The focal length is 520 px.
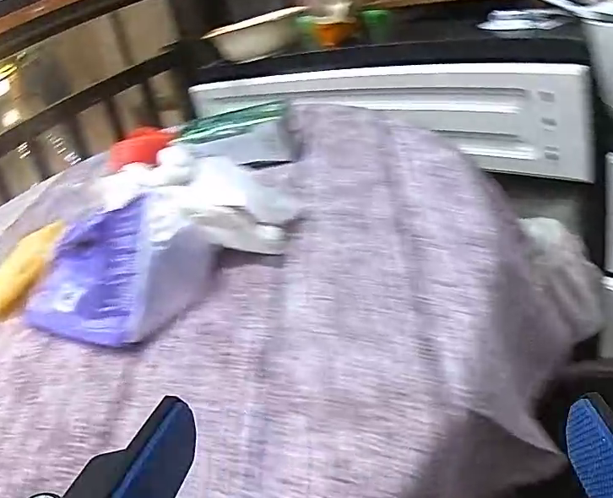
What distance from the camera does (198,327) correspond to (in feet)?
0.93

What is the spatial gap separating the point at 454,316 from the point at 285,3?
1.23m

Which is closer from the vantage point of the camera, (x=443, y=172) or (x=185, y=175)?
(x=443, y=172)

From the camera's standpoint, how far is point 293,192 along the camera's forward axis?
0.41 meters

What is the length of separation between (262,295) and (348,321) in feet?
0.20

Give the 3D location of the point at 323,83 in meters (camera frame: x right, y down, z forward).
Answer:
(0.022, -0.256, 0.779)

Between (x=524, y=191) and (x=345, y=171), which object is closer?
(x=345, y=171)

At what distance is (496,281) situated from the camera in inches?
9.75

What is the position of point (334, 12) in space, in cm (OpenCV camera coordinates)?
(3.4, -36.5, 74.4)

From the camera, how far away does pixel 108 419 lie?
0.24 m

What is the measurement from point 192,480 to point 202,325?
0.349ft

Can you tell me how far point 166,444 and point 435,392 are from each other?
0.12m

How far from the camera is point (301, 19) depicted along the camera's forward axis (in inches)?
34.48

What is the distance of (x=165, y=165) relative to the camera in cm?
48.6

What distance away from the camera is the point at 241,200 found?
0.32 m

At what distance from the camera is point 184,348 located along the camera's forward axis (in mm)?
272

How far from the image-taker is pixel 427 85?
2.134 ft

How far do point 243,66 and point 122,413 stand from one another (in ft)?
2.60

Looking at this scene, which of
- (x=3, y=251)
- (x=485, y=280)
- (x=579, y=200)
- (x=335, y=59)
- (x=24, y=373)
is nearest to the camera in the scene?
(x=485, y=280)

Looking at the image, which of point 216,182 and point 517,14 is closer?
point 216,182

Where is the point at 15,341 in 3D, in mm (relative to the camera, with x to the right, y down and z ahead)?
(-218, 65, 338)

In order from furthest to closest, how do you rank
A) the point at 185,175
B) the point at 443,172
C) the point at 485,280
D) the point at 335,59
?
the point at 335,59 → the point at 185,175 → the point at 443,172 → the point at 485,280

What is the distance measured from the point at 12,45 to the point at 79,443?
0.94 metres
